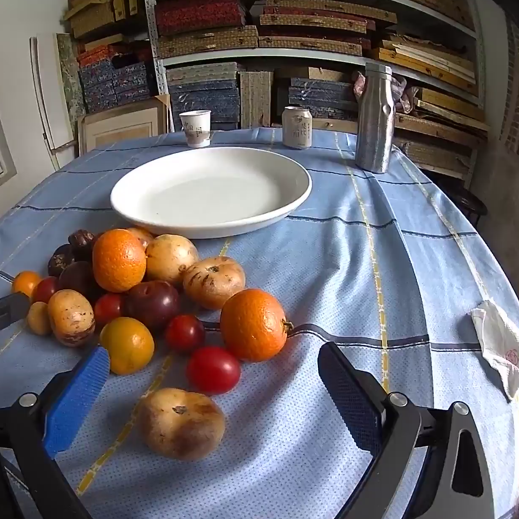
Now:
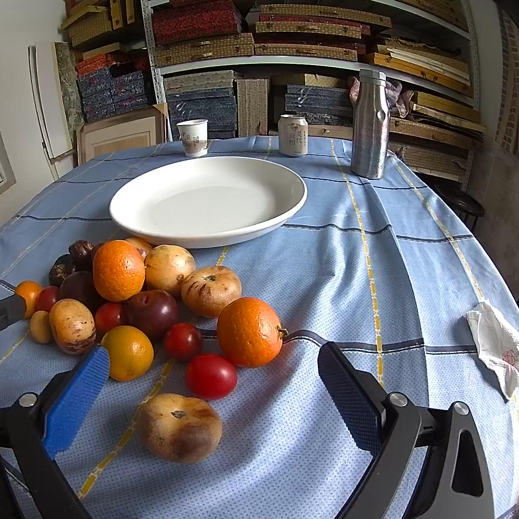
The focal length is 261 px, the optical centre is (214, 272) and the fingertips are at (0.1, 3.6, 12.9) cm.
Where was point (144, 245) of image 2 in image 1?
[145, 235]
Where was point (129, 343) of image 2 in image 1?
[130, 335]
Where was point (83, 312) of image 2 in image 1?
[81, 302]
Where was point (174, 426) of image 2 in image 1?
[175, 422]
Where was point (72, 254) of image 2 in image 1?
[71, 243]
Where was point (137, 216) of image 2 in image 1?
[139, 206]
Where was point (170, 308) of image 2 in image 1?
[171, 299]
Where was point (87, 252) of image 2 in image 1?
[87, 242]
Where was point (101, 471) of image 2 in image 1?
[99, 468]
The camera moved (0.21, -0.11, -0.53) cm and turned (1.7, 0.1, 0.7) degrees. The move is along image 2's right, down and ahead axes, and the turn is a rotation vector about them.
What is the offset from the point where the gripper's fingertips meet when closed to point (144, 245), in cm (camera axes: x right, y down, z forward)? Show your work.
In image 1: (145, 235)
Lens distortion: small
Without the rotation = (145, 235) rotated by (-1.7, -0.1, -0.7) degrees = (144, 244)
Disparity in y = 244 - 245 = -1 px, too small to triangulate
Depth ≈ 24.8 cm
Right of the camera ≈ -6.9 cm
Down from the camera ≈ -2.6 cm
From the fingertips = (right, down, depth) - fingertips = (-6.9, -2.6, 24.8) - (0.1, 3.6, 12.9) = (-7.0, -6.2, 11.9) cm
If I closed now, would that point be between the fingertips? no
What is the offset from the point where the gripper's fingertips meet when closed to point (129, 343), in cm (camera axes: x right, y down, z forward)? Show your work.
In image 1: (130, 335)
Lens distortion: small
Without the rotation = (130, 335) rotated by (-1.7, -0.1, -0.7) degrees = (130, 344)
Disparity in x = 130 - 129 = 1 px, too small to triangulate
Depth ≈ 15.4 cm
Right of the camera ≈ -5.4 cm
Down from the camera ≈ 4.5 cm
From the fingertips = (right, down, depth) - fingertips = (-5.4, 4.5, 15.4) - (0.1, 3.6, 12.9) = (-5.5, 0.9, 2.5) cm
If I closed now, would that point be between the fingertips? no
